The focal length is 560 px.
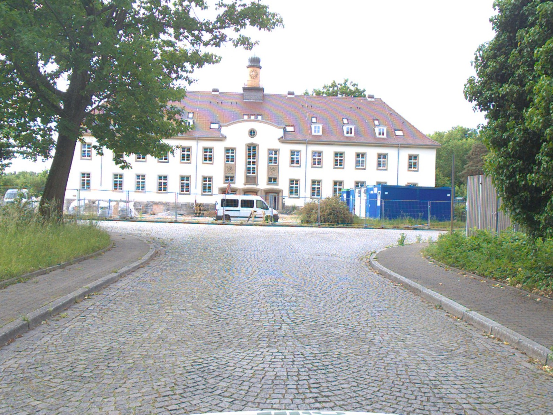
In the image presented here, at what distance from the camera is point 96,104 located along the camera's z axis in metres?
21.2

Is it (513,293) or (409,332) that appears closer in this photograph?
(409,332)

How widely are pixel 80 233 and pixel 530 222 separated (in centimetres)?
1155

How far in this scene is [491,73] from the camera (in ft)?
35.9

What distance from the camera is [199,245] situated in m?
20.3

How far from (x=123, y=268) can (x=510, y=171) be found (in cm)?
822

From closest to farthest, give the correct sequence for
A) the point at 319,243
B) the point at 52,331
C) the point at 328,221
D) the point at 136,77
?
the point at 52,331 < the point at 136,77 < the point at 319,243 < the point at 328,221

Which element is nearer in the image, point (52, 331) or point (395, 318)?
point (52, 331)

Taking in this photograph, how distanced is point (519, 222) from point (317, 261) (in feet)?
18.5

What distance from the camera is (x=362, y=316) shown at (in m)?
7.90

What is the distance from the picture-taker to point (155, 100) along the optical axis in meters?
18.1

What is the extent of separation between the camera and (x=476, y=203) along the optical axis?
853 inches

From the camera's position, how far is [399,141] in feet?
248

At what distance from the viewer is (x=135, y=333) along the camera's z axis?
665cm

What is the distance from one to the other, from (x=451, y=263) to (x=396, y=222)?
1163 inches

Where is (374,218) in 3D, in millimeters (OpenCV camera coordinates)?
(7738, 816, 44219)

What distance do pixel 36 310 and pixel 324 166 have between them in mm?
69131

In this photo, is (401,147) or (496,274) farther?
(401,147)

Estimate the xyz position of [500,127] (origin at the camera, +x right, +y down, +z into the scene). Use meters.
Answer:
(4.32, -1.47, 10.78)

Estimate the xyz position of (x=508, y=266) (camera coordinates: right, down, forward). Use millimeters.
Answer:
(4932, 1199, 11921)

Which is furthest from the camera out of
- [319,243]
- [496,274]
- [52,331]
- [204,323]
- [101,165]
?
[101,165]

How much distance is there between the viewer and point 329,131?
76.8 metres

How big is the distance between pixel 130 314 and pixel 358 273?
6.71 m
